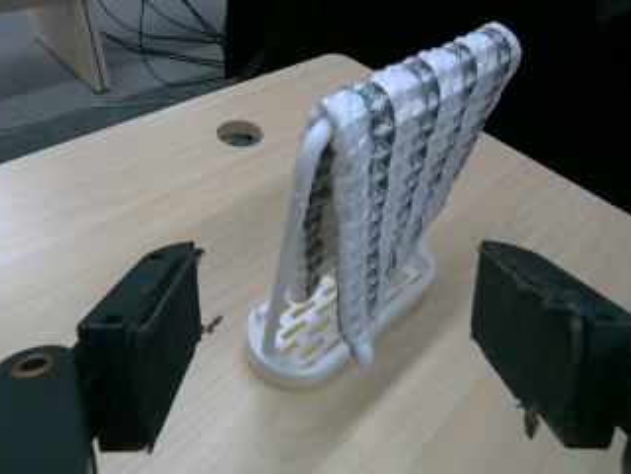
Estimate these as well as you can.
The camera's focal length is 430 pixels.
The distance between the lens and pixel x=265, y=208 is 38.7 cm.
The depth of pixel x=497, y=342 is 8.9 cm.
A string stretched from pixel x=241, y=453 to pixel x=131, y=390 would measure 21.2 cm.
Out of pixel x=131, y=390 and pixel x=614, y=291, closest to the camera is pixel x=131, y=390.
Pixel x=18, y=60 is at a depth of 165.5 cm.
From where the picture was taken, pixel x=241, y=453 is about 24.8 cm away.
